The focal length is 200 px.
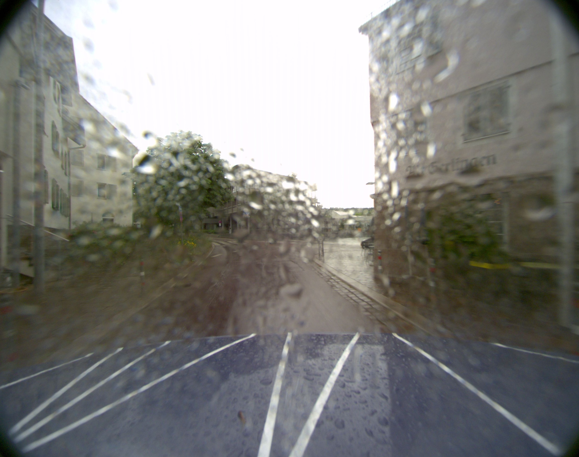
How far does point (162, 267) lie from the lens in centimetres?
915

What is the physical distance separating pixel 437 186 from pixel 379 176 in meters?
1.60

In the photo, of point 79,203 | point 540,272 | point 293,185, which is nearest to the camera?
point 540,272

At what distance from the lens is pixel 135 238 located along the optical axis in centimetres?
1207

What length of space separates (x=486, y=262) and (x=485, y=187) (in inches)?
89.3

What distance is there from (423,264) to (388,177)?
280 cm

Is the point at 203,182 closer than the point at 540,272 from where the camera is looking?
No

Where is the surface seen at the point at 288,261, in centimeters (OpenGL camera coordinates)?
(-12, -166, -1096)

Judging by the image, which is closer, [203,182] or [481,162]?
[481,162]

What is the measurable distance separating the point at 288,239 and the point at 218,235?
18803 mm

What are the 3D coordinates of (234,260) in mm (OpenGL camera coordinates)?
(-3259, -1740, -11814)

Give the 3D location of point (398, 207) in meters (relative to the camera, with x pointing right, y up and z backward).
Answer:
(3.29, 0.70, -6.19)

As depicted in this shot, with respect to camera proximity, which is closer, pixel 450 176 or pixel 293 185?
pixel 450 176

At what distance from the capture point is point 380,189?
6577mm

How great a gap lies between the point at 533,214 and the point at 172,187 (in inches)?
635

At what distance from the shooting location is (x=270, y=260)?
1169cm

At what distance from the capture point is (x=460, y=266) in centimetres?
445

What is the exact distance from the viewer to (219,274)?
816cm

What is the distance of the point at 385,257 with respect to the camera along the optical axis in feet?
21.0

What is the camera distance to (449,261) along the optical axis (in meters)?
4.59

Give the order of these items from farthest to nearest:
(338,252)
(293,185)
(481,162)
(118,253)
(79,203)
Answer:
1. (293,185)
2. (79,203)
3. (338,252)
4. (118,253)
5. (481,162)

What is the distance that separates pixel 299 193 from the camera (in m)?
54.4

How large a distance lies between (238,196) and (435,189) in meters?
42.3
